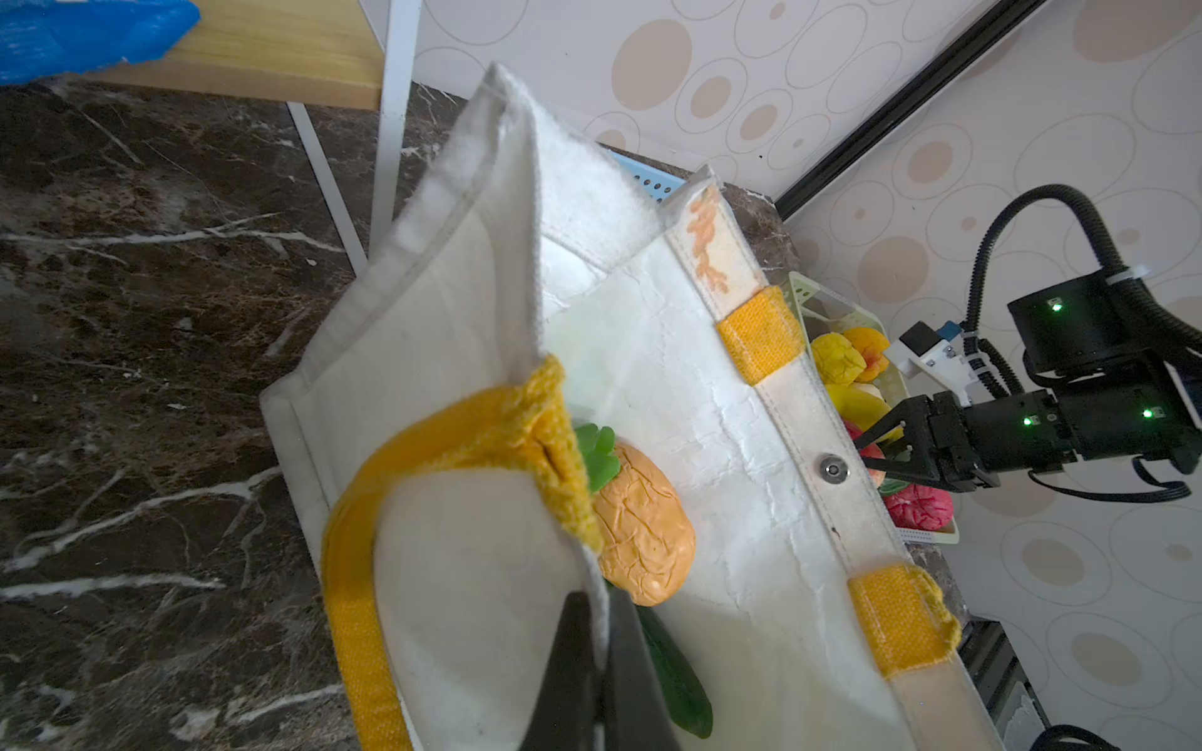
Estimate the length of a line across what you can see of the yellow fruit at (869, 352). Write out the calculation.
Real size ≈ 6.2 cm
Edge pixels: (863, 327), (876, 376)
Size in the image = √((876 − 863)² + (376 − 327)²) = 51 px
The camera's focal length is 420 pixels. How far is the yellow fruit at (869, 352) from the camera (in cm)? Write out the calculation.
Depth = focal length × real size ÷ size in the image = 420 × 6.2 ÷ 51 = 51.1 cm
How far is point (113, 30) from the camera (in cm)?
13.3
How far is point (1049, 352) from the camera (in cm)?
31.9
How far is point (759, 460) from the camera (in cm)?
24.7
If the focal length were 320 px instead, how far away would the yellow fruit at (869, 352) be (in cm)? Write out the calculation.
Depth = focal length × real size ÷ size in the image = 320 × 6.2 ÷ 51 = 38.9 cm
